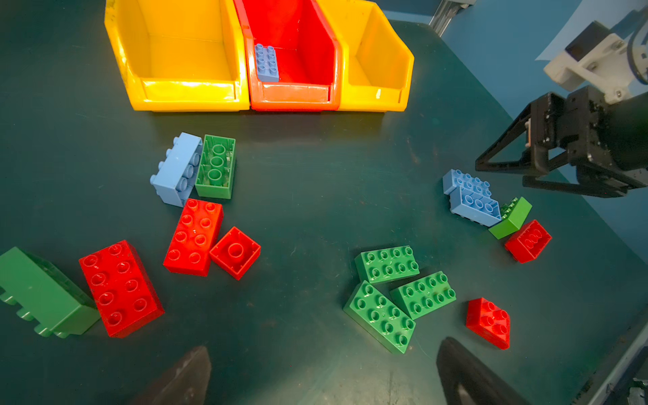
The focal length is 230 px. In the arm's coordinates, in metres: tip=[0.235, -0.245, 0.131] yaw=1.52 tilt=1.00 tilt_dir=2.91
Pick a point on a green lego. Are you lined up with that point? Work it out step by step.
Green lego: pixel (68, 313)
Where the gripper would land if it went straight down: (279, 351)
Gap right in the image ≈ -0.144 m
Gap up in the image ≈ 0.022 m
Image right, in the arm's axes = (cos(yaw), sin(yaw)) = (cos(1.52), sin(1.52)) = (0.051, 0.999)
Image up, in the arm's axes = (-sin(yaw), cos(yaw)) = (-0.999, 0.051)
Move = gap right × image right + gap up × image up = -0.144 × (0.051, 0.999) + 0.022 × (-0.999, 0.051) = (-0.029, -0.143) m
Goal = tip + move = (0.235, -0.245) + (-0.029, -0.143) = (0.206, -0.388) m
Distance to move = √((-0.029)² + (-0.143)²) = 0.146 m
Lined up (within 0.02 m)? 0.146 ≥ 0.02, so no
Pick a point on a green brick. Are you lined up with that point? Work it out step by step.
Green brick: pixel (370, 308)
Where the gripper would land if it went straight down: (279, 351)
Gap right in the image ≈ 0.081 m
Gap up in the image ≈ 0.033 m
Image right, in the arm's axes = (cos(yaw), sin(yaw)) = (cos(1.52), sin(1.52)) = (0.051, 0.999)
Image up, in the arm's axes = (-sin(yaw), cos(yaw)) = (-0.999, 0.051)
Move = gap right × image right + gap up × image up = 0.081 × (0.051, 0.999) + 0.033 × (-0.999, 0.051) = (-0.029, 0.083) m
Goal = tip + move = (0.235, -0.245) + (-0.029, 0.083) = (0.206, -0.162) m
Distance to move = √((-0.029)² + 0.083²) = 0.088 m
Lined up (within 0.02 m)? 0.088 ≥ 0.02, so no
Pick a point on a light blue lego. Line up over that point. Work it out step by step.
Light blue lego: pixel (174, 180)
Where the gripper would land if it went straight down: (279, 351)
Gap right in the image ≈ -0.109 m
Gap up in the image ≈ 0.127 m
Image right, in the arm's axes = (cos(yaw), sin(yaw)) = (cos(1.52), sin(1.52)) = (0.051, 0.999)
Image up, in the arm's axes = (-sin(yaw), cos(yaw)) = (-0.999, 0.051)
Move = gap right × image right + gap up × image up = -0.109 × (0.051, 0.999) + 0.127 × (-0.999, 0.051) = (-0.132, -0.102) m
Goal = tip + move = (0.235, -0.245) + (-0.132, -0.102) = (0.103, -0.347) m
Distance to move = √((-0.132)² + (-0.102)²) = 0.167 m
Already lined up (within 0.02 m)? 0.167 ≥ 0.02, so no
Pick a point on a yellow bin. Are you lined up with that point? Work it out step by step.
Yellow bin: pixel (179, 49)
Where the gripper would land if it went straight down: (279, 351)
Gap right in the image ≈ -0.168 m
Gap up in the image ≈ 0.345 m
Image right, in the arm's axes = (cos(yaw), sin(yaw)) = (cos(1.52), sin(1.52)) = (0.051, 0.999)
Image up, in the arm's axes = (-sin(yaw), cos(yaw)) = (-0.999, 0.051)
Move = gap right × image right + gap up × image up = -0.168 × (0.051, 0.999) + 0.345 × (-0.999, 0.051) = (-0.353, -0.150) m
Goal = tip + move = (0.235, -0.245) + (-0.353, -0.150) = (-0.118, -0.395) m
Distance to move = √((-0.353)² + (-0.150)²) = 0.384 m
Lined up (within 0.02 m)? 0.384 ≥ 0.02, so no
